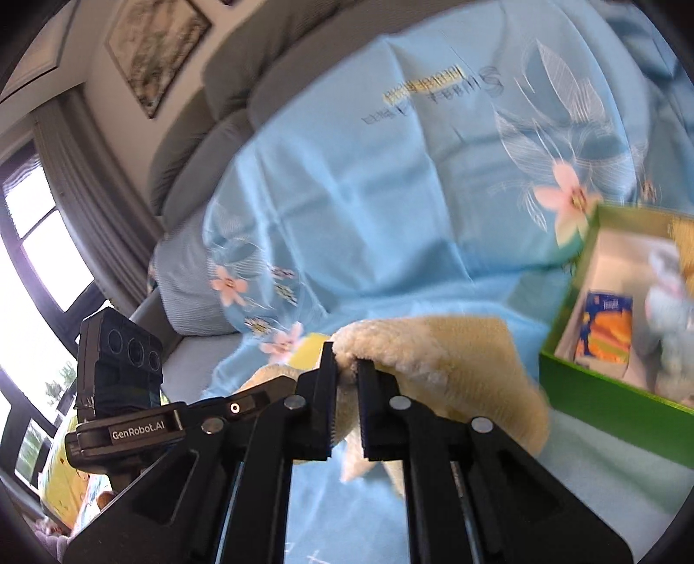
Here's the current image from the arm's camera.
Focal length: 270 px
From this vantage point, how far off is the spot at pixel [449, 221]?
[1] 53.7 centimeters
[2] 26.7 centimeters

2

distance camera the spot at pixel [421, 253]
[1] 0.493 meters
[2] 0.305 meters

2

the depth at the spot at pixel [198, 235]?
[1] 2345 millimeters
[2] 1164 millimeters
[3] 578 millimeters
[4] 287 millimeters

3

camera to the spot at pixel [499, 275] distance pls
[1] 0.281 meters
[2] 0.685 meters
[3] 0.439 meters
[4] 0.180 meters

1

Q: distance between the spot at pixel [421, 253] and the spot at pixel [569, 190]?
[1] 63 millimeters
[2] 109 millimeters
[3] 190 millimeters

3

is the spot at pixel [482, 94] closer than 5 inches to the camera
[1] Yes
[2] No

2

